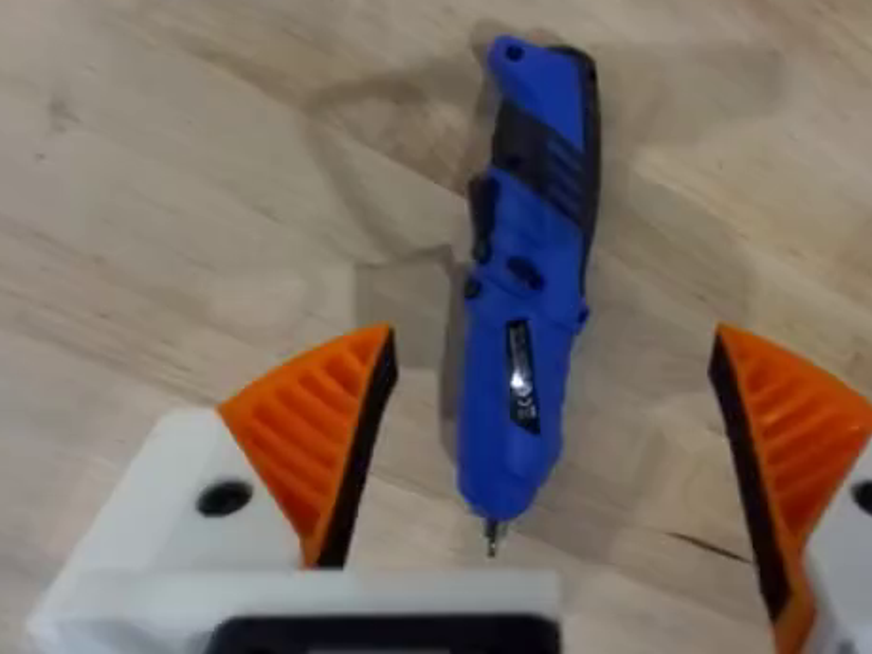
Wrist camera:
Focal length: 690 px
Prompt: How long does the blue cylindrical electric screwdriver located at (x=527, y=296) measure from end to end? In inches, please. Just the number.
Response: 7.8

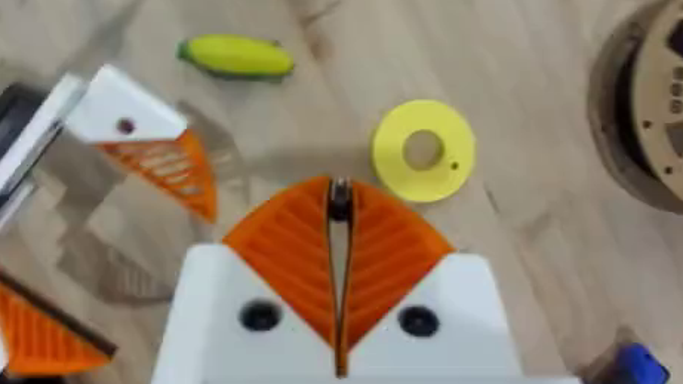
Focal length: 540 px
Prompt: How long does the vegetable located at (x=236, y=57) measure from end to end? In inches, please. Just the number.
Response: 3.7

